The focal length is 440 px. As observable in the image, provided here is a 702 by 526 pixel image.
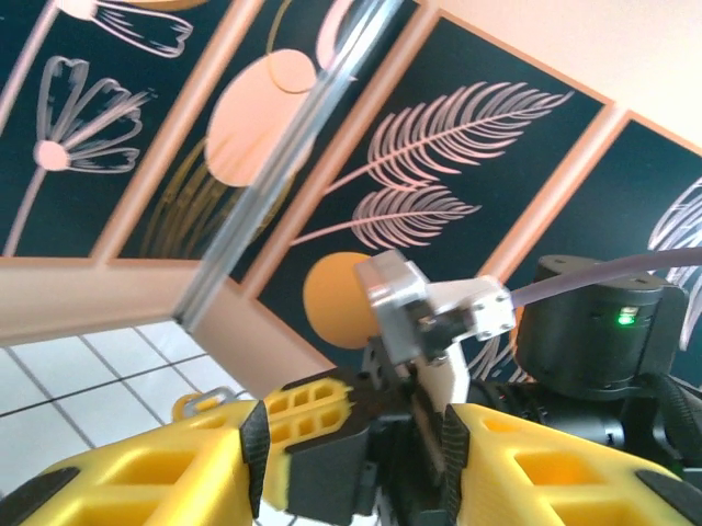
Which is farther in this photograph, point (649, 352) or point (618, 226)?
point (618, 226)

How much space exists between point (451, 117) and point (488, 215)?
0.177m

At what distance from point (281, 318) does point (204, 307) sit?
173 millimetres

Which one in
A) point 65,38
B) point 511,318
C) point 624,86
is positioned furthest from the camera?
point 624,86

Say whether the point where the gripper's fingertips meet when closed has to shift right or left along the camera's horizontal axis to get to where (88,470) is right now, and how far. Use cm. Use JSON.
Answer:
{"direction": "left", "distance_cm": 4.0}

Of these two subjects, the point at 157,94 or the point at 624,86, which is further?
the point at 624,86

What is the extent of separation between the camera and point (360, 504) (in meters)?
0.210

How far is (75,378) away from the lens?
0.554 metres

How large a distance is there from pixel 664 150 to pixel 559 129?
0.482 feet

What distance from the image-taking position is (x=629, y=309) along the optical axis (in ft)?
0.650

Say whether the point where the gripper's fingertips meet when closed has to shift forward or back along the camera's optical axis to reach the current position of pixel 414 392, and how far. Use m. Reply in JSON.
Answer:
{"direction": "forward", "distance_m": 0.126}

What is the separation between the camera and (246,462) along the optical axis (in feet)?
0.256

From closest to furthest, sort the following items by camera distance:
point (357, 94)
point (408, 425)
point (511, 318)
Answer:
point (511, 318)
point (408, 425)
point (357, 94)

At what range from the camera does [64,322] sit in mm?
621

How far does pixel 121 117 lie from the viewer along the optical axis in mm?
505

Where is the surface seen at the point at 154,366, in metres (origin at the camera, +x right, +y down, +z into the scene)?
(-0.302, 0.157, 0.669)

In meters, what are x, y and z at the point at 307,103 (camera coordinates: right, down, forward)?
(-0.075, -0.294, 0.786)

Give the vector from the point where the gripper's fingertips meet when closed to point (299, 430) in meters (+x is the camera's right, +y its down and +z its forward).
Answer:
(-0.025, 0.044, 0.112)

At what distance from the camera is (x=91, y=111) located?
1.545 ft

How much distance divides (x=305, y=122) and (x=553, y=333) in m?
0.674

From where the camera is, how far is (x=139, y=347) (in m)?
0.683

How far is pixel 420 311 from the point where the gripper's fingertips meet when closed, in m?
0.089

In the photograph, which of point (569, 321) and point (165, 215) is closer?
point (569, 321)

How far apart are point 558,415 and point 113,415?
1.729 feet

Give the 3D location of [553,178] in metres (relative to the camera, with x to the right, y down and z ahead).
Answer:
(0.323, -0.138, 0.682)

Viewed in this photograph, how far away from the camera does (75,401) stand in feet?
1.716

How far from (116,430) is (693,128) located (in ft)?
2.898
